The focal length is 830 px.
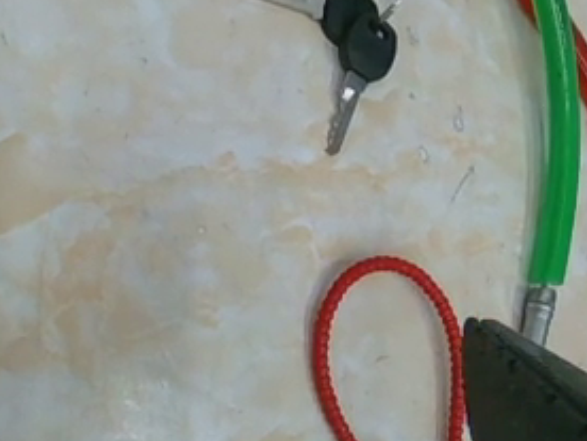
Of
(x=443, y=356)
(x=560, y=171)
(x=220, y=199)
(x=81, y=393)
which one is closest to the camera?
(x=81, y=393)

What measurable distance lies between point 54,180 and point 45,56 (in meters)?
0.04

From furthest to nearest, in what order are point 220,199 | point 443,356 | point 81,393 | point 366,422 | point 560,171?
point 560,171, point 443,356, point 366,422, point 220,199, point 81,393

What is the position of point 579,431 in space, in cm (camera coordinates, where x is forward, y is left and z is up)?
(10.4, -3.4, -2.6)

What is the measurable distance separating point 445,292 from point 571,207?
0.07m

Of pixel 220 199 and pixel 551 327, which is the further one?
pixel 551 327

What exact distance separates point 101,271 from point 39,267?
0.063 feet

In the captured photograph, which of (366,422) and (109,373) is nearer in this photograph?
(109,373)

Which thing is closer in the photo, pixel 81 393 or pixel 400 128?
pixel 81 393

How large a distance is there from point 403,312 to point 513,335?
17.3 centimetres

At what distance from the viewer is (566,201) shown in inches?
13.74

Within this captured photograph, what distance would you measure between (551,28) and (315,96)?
11.4 cm

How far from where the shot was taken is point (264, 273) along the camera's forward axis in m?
0.28

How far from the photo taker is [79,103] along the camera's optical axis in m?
0.25

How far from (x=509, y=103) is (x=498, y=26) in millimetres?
33

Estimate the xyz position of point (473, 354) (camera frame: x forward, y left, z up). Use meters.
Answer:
(0.146, -0.031, -0.023)

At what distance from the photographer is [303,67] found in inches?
11.78

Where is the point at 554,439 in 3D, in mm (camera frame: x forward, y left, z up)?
(111, -34, -29)

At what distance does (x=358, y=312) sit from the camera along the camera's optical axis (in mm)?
299

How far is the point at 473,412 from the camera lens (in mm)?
146

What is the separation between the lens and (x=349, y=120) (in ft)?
1.00

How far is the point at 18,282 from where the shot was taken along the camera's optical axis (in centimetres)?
23.1

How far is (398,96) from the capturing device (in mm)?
323
